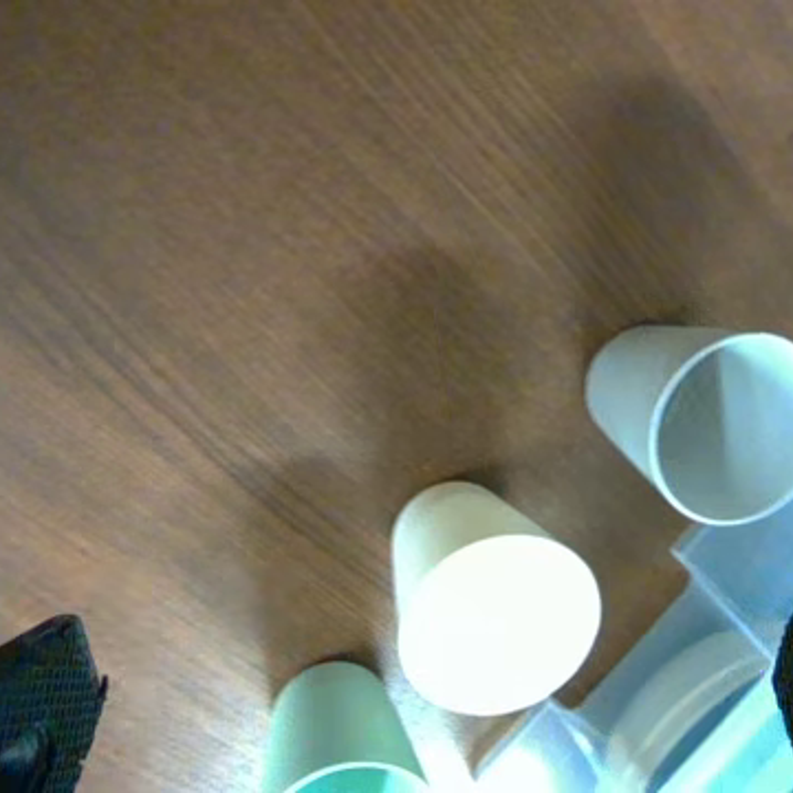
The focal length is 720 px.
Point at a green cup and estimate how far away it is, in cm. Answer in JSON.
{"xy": [338, 745], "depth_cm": 28.0}
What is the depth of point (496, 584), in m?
0.264
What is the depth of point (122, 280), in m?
0.287
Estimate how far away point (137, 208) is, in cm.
28.2
